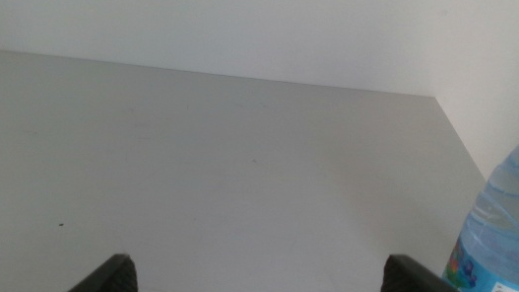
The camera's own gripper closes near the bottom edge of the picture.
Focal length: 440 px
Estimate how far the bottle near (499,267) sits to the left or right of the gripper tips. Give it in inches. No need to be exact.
The side-to-side move that centers the gripper on the bottle near (499,267) is 5 in to the right.
